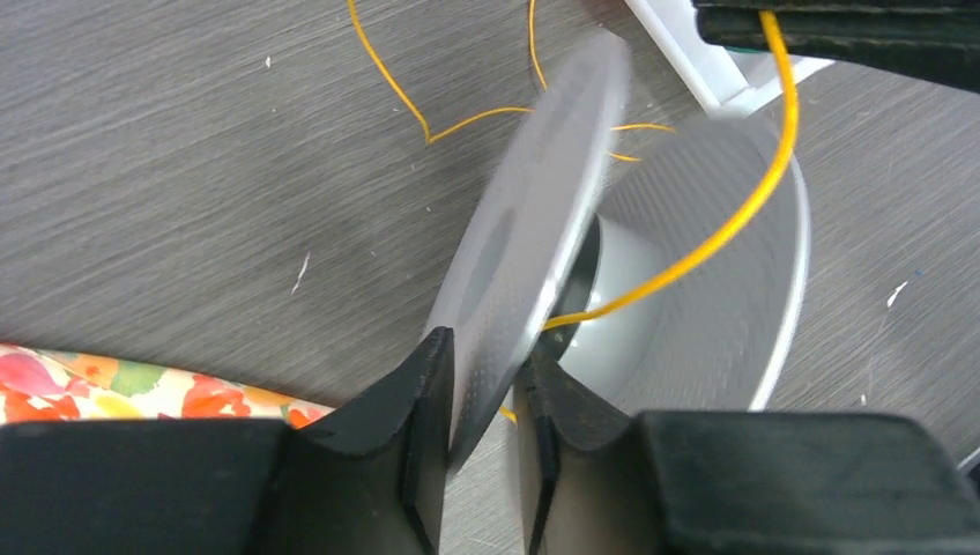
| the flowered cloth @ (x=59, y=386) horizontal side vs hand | Left |
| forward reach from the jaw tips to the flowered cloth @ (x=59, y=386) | 0.033 m |
